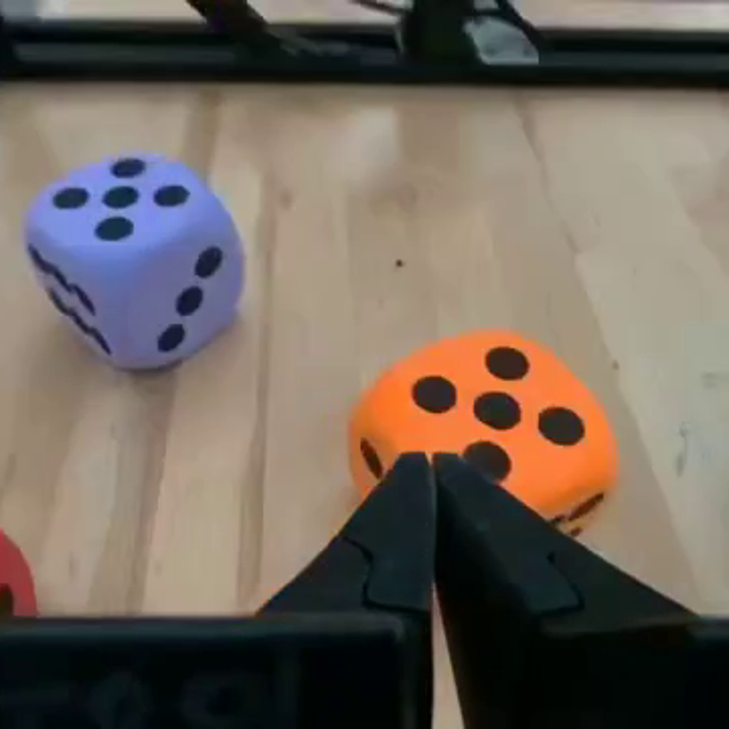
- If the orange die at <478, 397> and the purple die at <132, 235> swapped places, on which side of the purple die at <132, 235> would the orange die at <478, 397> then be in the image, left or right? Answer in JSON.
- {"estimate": "left"}
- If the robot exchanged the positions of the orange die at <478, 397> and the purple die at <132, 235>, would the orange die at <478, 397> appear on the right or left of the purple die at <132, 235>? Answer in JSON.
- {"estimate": "left"}
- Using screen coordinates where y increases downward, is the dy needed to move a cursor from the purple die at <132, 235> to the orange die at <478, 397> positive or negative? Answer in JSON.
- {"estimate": "positive"}
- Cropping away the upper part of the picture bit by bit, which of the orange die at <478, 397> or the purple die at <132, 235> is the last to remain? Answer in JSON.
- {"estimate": "the orange die"}
